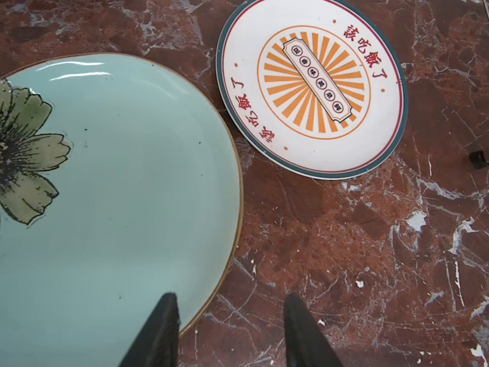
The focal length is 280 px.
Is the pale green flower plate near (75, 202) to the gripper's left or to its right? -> Left
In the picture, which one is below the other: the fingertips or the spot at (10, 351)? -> The spot at (10, 351)
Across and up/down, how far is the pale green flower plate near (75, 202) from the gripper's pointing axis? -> Left by 109mm; down by 29mm
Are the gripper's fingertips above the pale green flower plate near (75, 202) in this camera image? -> No
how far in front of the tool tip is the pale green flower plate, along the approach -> About 95mm
